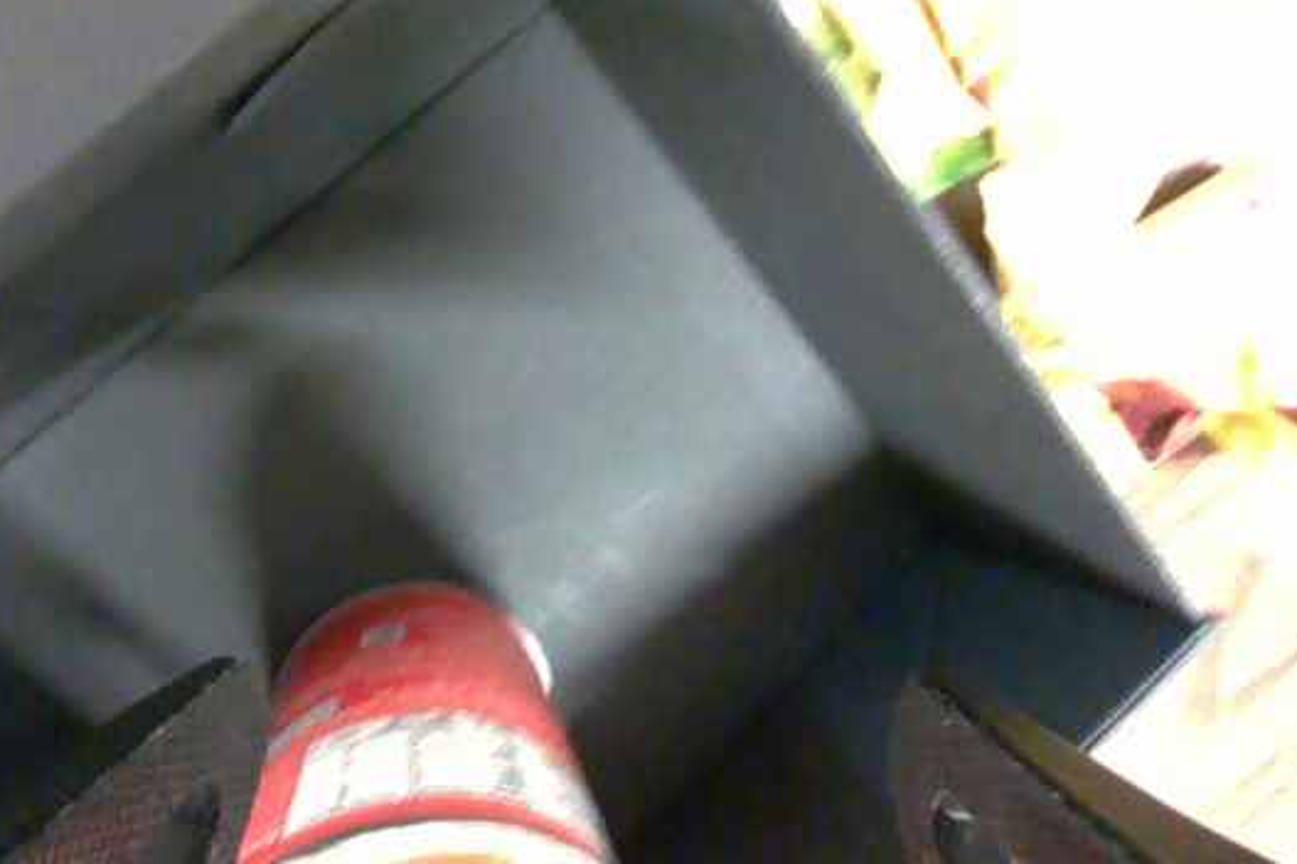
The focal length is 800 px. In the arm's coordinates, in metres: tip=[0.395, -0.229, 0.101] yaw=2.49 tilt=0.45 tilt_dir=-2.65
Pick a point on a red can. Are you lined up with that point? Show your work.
Red can: pixel (422, 761)
Spot straight below the gripper: (485, 534)
Gap right in the image ~ -0.017 m
Gap up in the image ~ -0.018 m
Image right, in the arm's axes = (cos(yaw), sin(yaw)) = (cos(2.49), sin(2.49)) = (-0.795, 0.606)
Image up, in the arm's axes = (-sin(yaw), cos(yaw)) = (-0.606, -0.795)
Move = gap right * image right + gap up * image up = -0.017 * (-0.795, 0.606) + (-0.018) * (-0.606, -0.795) = (0.024, 0.004) m
Target = tip + move = (0.395, -0.229) + (0.024, 0.004) = (0.419, -0.225) m
Distance to move = sqrt(0.024**2 + 0.004**2) = 0.024 m
Lined up (within 0.02 m)? 0.024 >= 0.02, so no
